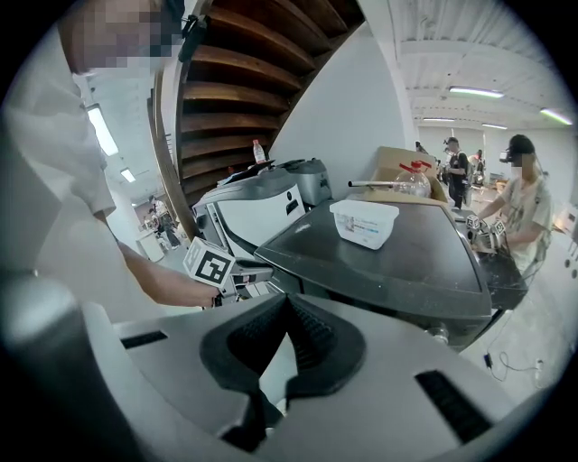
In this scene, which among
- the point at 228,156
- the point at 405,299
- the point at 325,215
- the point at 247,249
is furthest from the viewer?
the point at 228,156

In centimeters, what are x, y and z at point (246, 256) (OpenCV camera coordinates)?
(-24.7, 16.2, 73.7)

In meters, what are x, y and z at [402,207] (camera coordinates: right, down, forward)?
(0.459, -0.082, 0.463)

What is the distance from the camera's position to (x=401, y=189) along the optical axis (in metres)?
0.701

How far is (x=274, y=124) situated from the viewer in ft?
4.797

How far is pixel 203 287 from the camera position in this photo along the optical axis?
0.220m

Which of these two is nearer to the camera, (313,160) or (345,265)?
(345,265)

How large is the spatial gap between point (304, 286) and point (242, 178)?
2.177ft

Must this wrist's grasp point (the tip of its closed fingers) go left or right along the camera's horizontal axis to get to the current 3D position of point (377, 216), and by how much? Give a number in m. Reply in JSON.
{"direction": "right", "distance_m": 0.197}

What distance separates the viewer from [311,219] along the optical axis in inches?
22.30

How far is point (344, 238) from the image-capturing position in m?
0.385

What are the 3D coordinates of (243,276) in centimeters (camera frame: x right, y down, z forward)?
(-10.0, 10.4, 27.4)

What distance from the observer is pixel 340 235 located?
40.4 cm

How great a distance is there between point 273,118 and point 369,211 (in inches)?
70.92

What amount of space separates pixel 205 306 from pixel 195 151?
143.7cm

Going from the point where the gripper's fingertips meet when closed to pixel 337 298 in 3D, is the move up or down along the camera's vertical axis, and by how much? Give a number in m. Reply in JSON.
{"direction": "down", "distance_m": 0.083}

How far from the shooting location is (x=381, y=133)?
1.033 meters

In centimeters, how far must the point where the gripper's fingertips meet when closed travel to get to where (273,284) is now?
34.3

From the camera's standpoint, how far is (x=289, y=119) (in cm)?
140.0

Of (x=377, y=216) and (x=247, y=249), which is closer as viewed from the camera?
(x=377, y=216)

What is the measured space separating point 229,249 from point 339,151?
56.41 inches

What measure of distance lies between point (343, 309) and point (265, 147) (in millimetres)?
2079

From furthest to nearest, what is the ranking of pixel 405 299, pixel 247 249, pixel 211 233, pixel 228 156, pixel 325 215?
pixel 228 156 → pixel 211 233 → pixel 247 249 → pixel 325 215 → pixel 405 299

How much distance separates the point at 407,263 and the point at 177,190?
70.84 inches

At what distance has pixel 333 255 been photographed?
333 millimetres

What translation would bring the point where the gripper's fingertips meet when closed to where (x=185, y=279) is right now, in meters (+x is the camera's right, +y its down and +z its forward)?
(-0.191, 0.044, 0.106)

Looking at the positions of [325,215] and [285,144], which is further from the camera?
[285,144]
